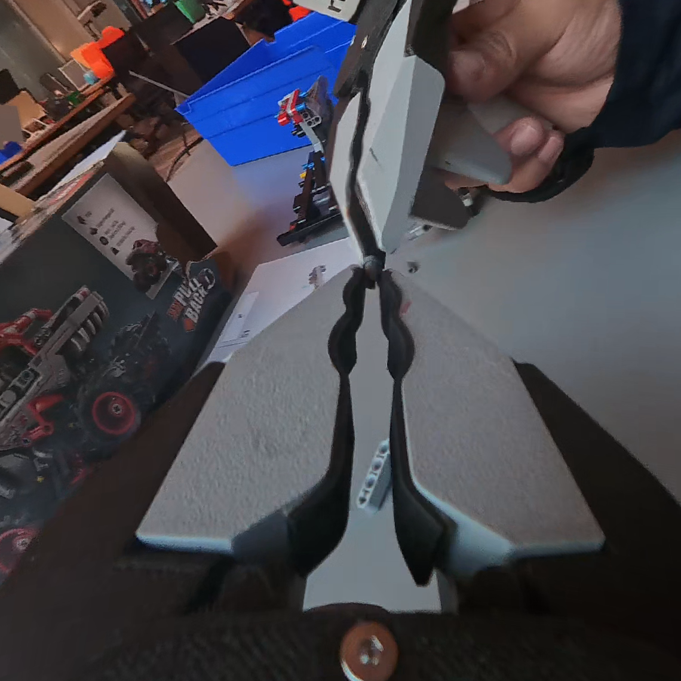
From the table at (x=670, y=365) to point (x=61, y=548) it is 0.210 m.
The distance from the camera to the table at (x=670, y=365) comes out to 0.187 m.
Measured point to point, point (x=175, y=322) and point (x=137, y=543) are 0.324 m apart.
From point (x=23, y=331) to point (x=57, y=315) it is 0.021 m.
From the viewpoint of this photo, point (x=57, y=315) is 0.300 m away.
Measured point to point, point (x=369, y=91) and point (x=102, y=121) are 2.247 m apart.
